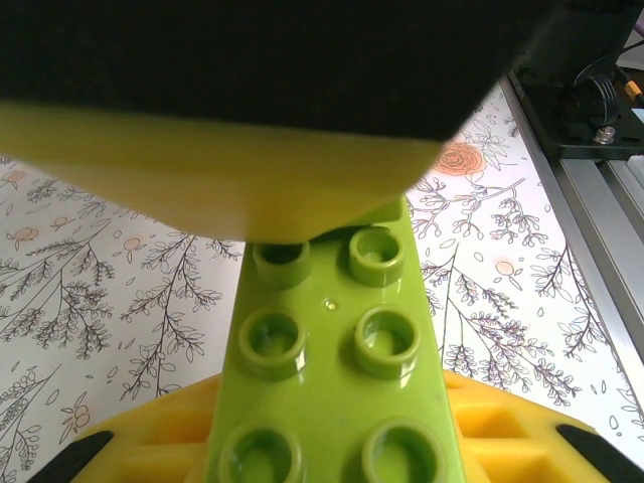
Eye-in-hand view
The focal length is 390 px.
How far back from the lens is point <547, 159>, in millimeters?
It's 263 millimeters away.
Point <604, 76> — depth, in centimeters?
I'd estimate 28.0 centimeters.
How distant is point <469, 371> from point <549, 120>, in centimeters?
That's roughly 20.9 centimeters.
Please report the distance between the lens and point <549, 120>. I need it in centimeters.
27.8 centimeters or so.
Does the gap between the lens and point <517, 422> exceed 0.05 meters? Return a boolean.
True
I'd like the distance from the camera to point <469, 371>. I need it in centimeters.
It's about 16.3 centimeters away.
